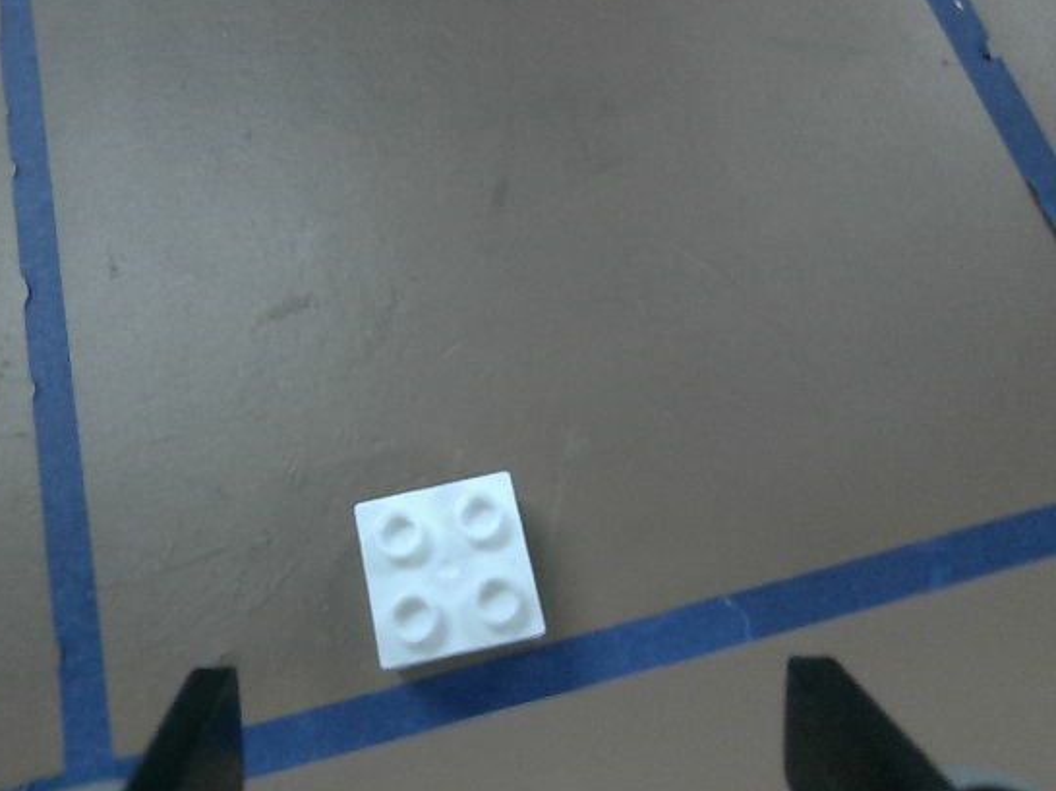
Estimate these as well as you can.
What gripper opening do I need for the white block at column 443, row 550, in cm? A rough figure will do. 3
